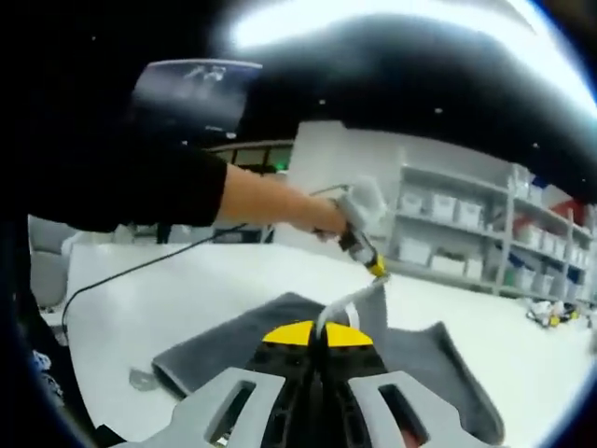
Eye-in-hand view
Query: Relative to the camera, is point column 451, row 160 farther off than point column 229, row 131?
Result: yes
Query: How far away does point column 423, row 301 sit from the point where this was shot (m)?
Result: 0.58 m
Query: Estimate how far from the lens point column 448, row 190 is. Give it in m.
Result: 2.22 m
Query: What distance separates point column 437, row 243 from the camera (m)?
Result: 2.32 m
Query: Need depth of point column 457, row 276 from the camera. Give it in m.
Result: 1.82 m
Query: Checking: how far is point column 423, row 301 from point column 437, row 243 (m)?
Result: 2.18 m
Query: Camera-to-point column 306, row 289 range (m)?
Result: 0.53 m
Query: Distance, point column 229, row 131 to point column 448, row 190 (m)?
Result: 2.74 m
